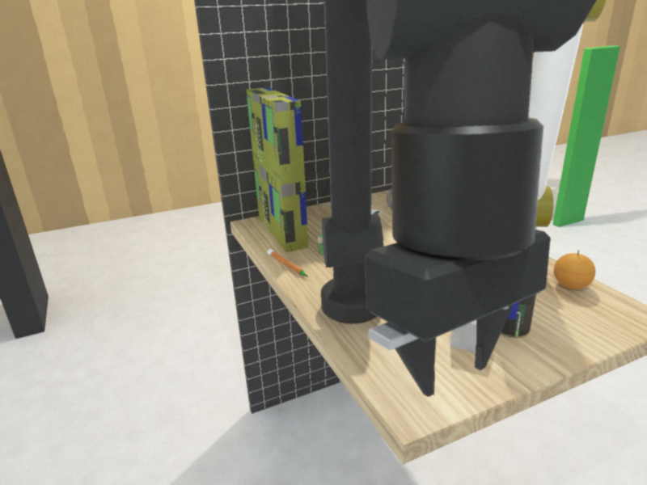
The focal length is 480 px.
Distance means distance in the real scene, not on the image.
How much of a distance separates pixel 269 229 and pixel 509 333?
572mm

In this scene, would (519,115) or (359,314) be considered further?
(359,314)

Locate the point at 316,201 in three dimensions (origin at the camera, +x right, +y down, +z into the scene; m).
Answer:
(-0.018, -0.104, 1.228)

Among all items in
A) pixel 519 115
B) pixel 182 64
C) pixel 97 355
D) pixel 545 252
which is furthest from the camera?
pixel 182 64

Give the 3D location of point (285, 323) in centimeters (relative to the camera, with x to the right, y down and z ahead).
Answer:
(-10.4, 22.5, 133.2)

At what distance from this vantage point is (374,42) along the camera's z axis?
24.6 centimetres

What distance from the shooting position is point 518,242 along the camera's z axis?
230 mm

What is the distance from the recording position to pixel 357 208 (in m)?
0.690

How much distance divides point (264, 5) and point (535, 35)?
0.907m

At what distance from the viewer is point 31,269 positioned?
1.840 m

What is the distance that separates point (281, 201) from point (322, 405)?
0.740 meters

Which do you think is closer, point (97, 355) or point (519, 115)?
point (519, 115)

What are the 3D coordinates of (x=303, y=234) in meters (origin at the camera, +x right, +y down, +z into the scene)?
(-0.041, -0.017, 0.987)

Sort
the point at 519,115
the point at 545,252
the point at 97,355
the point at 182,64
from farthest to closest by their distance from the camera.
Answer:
the point at 182,64, the point at 97,355, the point at 545,252, the point at 519,115

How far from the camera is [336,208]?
69.9 cm

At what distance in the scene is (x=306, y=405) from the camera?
4.679 feet

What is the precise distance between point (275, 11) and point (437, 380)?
806 millimetres

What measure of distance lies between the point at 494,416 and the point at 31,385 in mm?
1518

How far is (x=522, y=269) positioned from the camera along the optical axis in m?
0.260

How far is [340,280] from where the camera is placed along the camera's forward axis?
0.747 meters

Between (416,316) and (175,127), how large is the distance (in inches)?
108.93

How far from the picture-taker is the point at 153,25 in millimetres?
2519

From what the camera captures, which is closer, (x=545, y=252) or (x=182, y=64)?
(x=545, y=252)
